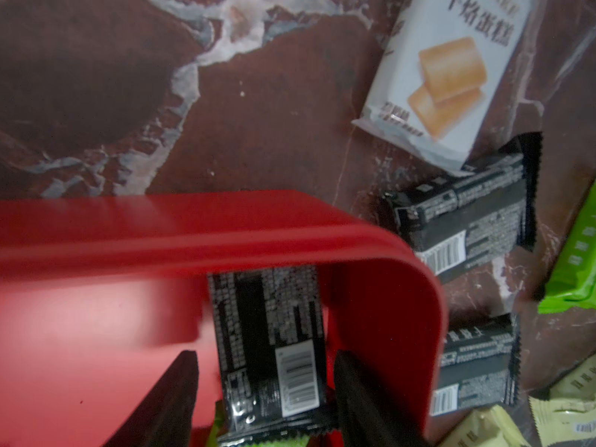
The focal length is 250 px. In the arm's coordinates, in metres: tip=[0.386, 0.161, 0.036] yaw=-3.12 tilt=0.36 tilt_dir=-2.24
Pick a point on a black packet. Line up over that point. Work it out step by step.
Black packet: at (263, 308)
Spot straight below the gripper: (266, 363)
Error right in the picture ≈ -0.002 m
Error up in the picture ≈ 0.022 m
Picture right, in the arm's axes = (cos(yaw), sin(yaw)) = (cos(-3.12), sin(-3.12)) = (-1.000, -0.022)
Picture up, in the arm's axes = (-sin(yaw), cos(yaw)) = (0.022, -1.000)
Move = error right * picture right + error up * picture up = -0.002 * (-1.000, -0.022) + 0.022 * (0.022, -1.000) = (0.002, -0.022) m
New position = tip + move = (0.386, 0.161) + (0.002, -0.022) = (0.388, 0.139) m
Length of the move = sqrt(0.002^2 + (-0.022)^2) = 0.022 m
Lined up to begin with (within 0.02 m)? 0.022 >= 0.02, so no
